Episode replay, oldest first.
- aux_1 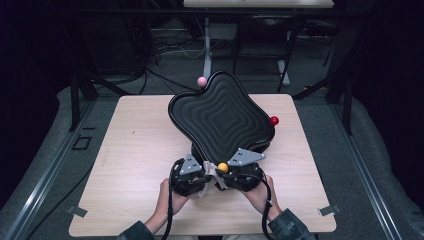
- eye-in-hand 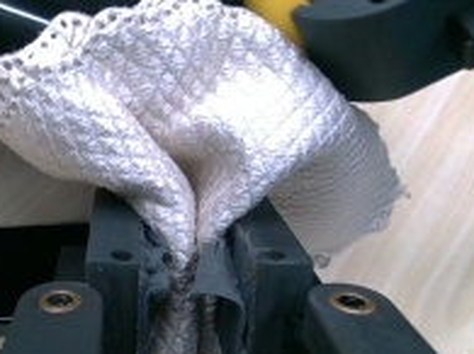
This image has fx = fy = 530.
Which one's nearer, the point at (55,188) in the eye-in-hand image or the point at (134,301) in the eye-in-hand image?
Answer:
The point at (134,301) in the eye-in-hand image
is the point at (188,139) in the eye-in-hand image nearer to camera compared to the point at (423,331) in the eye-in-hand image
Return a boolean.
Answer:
True
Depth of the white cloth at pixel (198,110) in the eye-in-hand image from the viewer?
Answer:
8.2 cm
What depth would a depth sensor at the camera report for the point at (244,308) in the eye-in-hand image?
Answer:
7.8 cm
